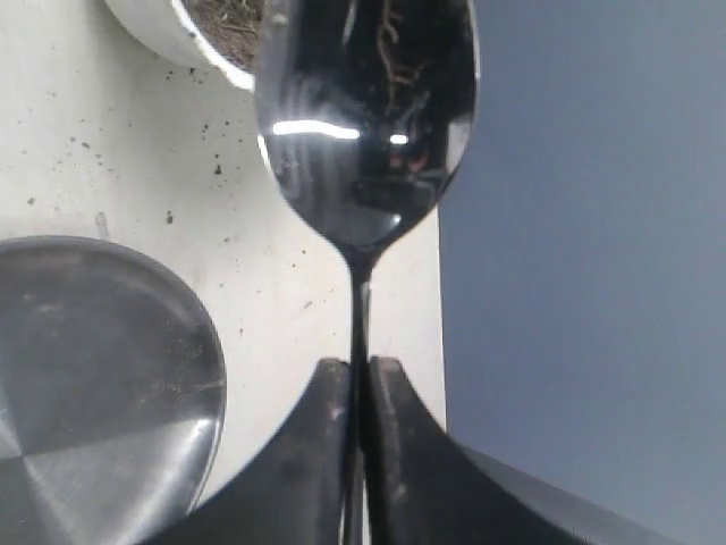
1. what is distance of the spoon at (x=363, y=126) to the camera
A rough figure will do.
It's 0.11 metres away.
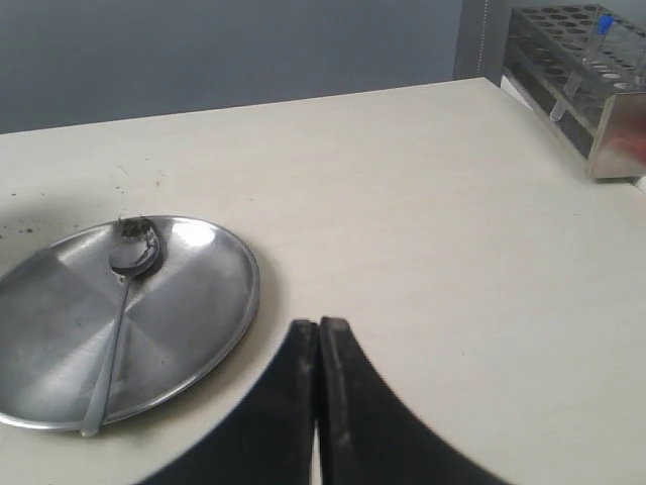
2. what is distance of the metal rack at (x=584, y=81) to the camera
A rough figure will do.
It's 0.48 metres away.
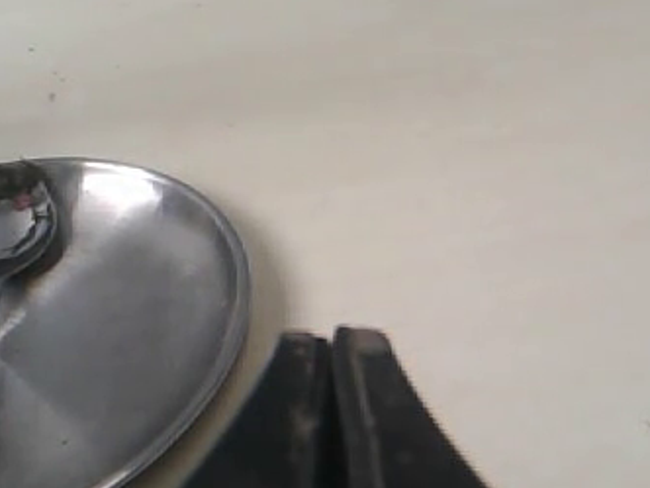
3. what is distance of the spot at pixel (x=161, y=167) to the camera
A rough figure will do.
It's 0.46 metres away.
